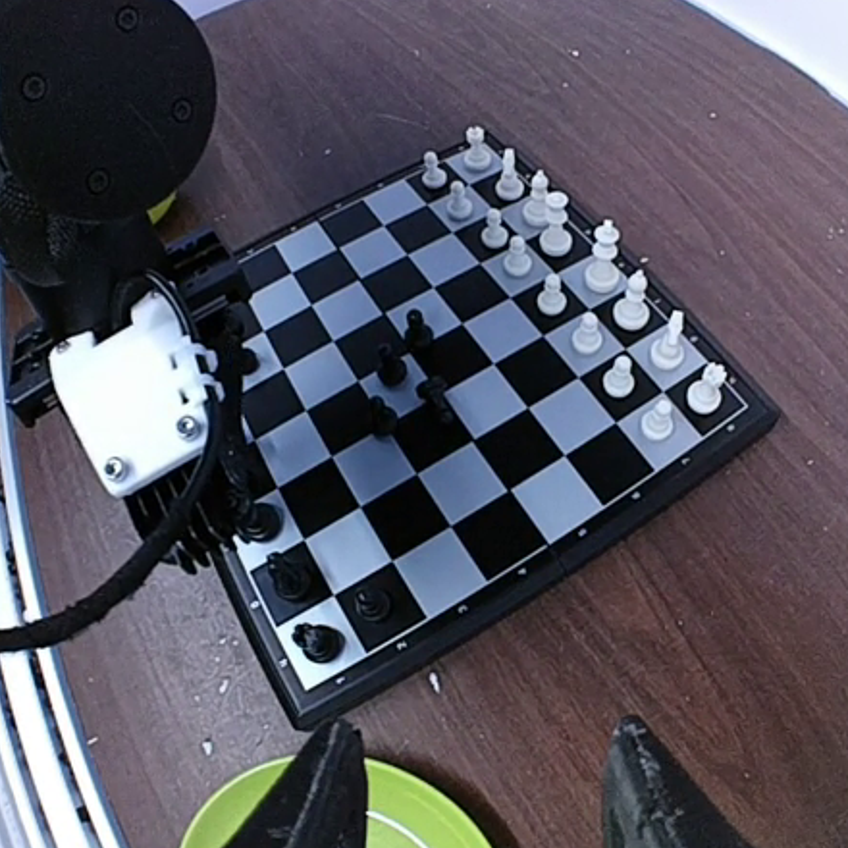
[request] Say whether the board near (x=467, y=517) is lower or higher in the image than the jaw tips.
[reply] higher
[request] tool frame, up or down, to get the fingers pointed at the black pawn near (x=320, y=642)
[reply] down
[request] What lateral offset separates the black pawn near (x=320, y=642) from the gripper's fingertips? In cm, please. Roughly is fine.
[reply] 7 cm left
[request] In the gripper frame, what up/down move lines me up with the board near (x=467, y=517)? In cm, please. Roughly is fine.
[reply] 8 cm down
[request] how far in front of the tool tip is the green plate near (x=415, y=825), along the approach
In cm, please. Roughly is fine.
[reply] 8 cm
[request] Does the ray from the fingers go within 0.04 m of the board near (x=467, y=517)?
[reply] no
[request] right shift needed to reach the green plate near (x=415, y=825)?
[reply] no
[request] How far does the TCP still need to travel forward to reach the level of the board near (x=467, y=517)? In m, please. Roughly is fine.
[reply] 0.19 m
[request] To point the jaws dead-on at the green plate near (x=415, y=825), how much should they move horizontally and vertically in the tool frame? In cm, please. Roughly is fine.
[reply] 3 cm left / 18 cm down
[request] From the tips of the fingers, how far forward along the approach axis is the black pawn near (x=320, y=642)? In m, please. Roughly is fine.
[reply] 0.14 m
